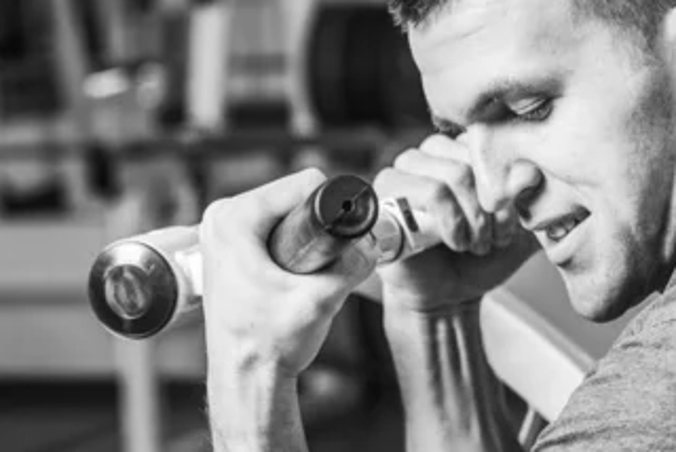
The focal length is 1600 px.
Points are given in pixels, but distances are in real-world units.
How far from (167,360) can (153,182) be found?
109 centimetres

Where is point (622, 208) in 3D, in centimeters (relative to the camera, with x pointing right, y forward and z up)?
(16, 92, 1)

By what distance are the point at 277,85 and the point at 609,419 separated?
4744 mm

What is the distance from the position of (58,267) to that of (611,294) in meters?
3.58

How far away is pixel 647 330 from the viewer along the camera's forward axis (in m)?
0.79

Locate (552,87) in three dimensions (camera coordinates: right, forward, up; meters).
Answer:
(0.12, 0.90, 0.08)

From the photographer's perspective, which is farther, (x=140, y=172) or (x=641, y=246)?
(x=140, y=172)

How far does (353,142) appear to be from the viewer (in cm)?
329

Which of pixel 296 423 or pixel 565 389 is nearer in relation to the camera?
pixel 296 423

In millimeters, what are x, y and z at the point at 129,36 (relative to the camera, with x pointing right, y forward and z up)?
(-697, 5362, 633)

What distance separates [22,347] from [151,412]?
1.21m

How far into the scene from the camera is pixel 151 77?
17.0 feet

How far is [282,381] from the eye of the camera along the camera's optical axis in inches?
36.5

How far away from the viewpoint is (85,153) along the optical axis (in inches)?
139

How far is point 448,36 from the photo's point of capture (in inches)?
36.4

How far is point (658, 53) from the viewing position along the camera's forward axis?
2.94ft

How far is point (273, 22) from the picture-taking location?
5.55 meters

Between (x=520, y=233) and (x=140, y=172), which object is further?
(x=140, y=172)

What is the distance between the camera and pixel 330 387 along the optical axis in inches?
163

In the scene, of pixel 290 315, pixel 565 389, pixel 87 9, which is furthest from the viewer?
pixel 87 9

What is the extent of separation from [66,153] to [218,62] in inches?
17.9

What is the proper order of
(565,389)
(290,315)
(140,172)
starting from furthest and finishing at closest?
(140,172) > (565,389) > (290,315)

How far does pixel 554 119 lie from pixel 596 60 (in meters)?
0.04
